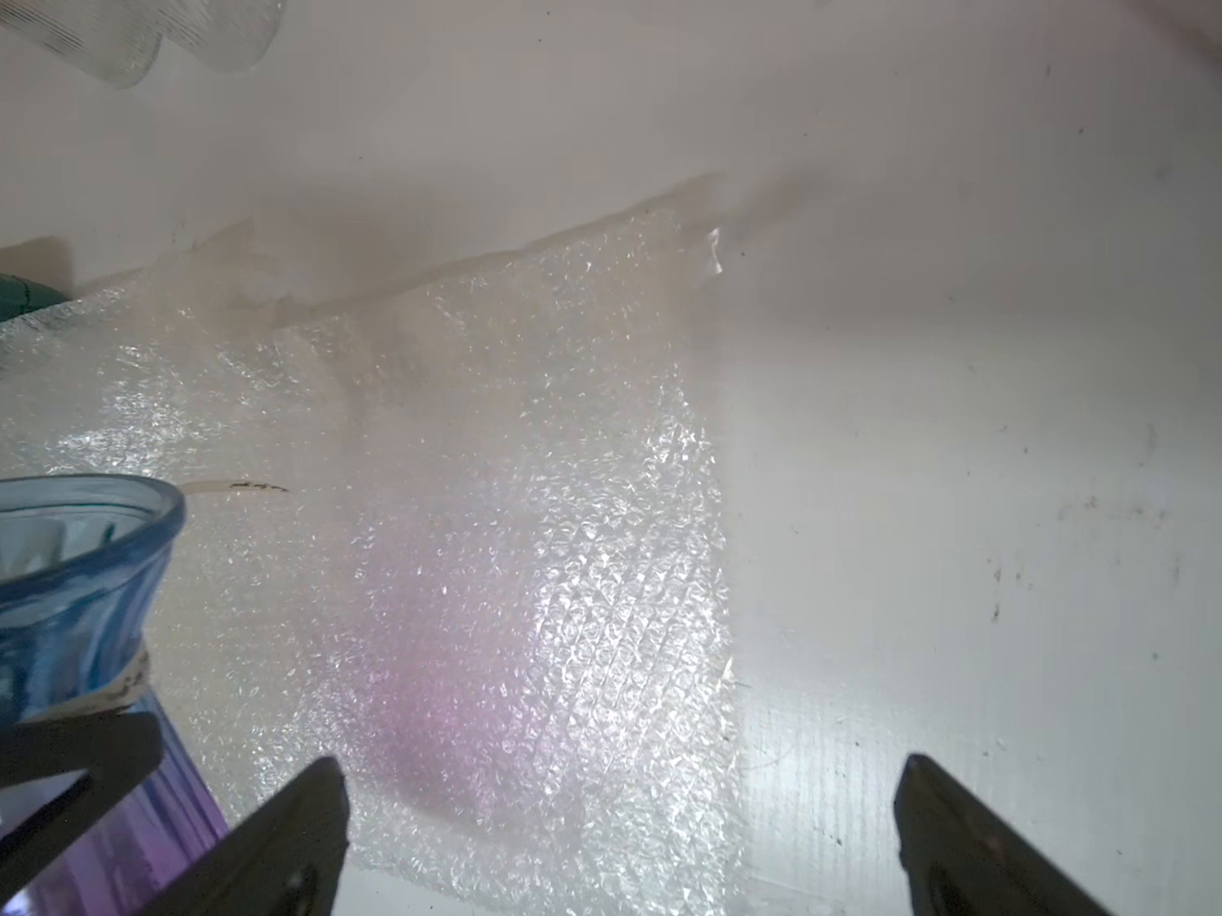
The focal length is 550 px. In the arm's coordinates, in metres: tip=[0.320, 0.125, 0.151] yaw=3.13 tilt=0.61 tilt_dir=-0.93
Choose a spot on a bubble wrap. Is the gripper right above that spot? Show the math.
Bubble wrap: pixel (444, 609)
Spot straight below the gripper: (741, 622)
Gap right in the picture ≈ -0.149 m
Gap up in the picture ≈ -0.008 m, ignoring height (the point only appears above the landing spot because of the viewpoint)
Picture right, in the arm's axes = (cos(yaw), sin(yaw)) = (cos(3.13), sin(3.13)) = (-1.000, 0.012)
Picture up, in the arm's axes = (-sin(yaw), cos(yaw)) = (-0.012, -1.000)
Move = gap right * picture right + gap up * picture up = -0.149 * (-1.000, 0.012) + (-0.008) * (-0.012, -1.000) = (0.149, 0.006) m
Target = tip + move = (0.320, 0.125) + (0.149, 0.006) = (0.469, 0.131) m
Length of the move = sqrt(0.149^2 + 0.006^2) = 0.149 m
Lined up (within 0.02 m)? 0.149 >= 0.02, so no
